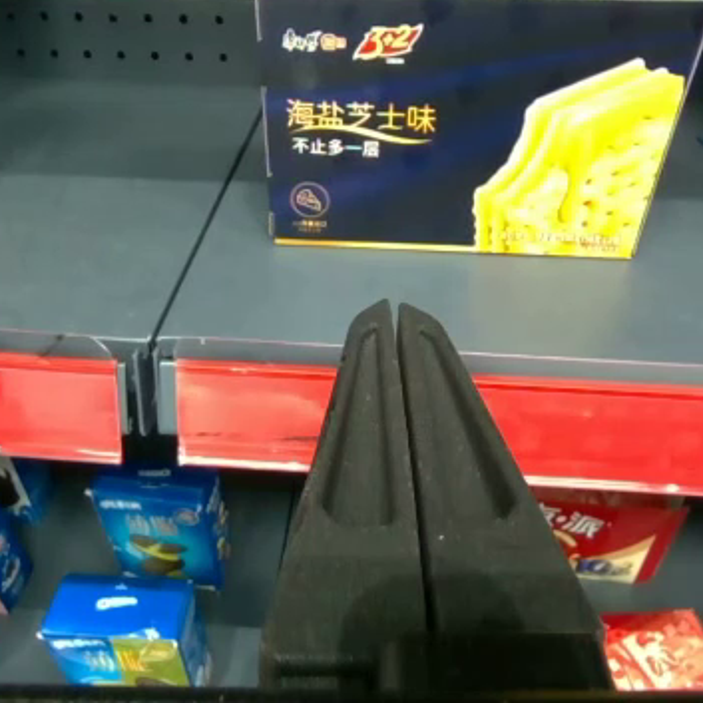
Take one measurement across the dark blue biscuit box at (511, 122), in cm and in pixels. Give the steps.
Actual size: about 16.4 cm
Opposite edges: (265, 122), (678, 122)
Size in the image = 678 - 265 = 413 px
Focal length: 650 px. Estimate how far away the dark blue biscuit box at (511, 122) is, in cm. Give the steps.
Depth = focal length * actual size / size in the image = 650 * 16.4 / 413 = 25.8 cm
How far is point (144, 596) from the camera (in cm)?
46.0
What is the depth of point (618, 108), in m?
0.253
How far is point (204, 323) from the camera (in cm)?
25.5
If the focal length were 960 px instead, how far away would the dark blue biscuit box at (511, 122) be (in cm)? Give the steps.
Depth = focal length * actual size / size in the image = 960 * 16.4 / 413 = 38.1 cm
